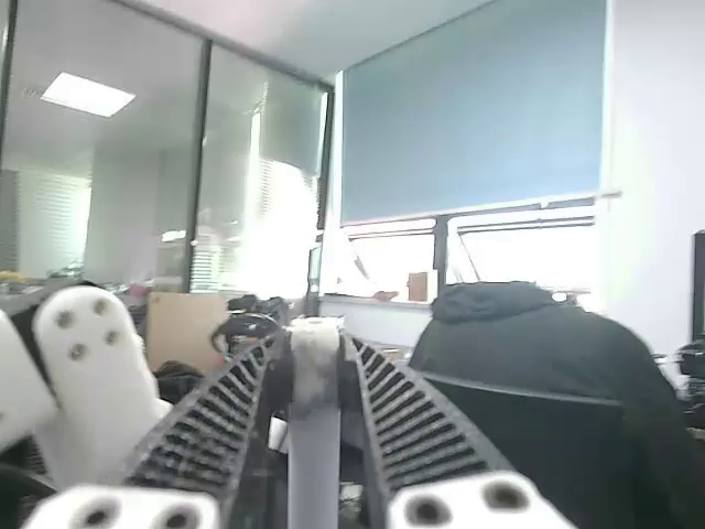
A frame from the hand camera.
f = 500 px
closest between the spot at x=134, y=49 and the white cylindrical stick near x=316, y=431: The white cylindrical stick near x=316, y=431
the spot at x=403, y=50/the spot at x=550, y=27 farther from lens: The spot at x=403, y=50
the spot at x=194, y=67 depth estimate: 3.2 metres
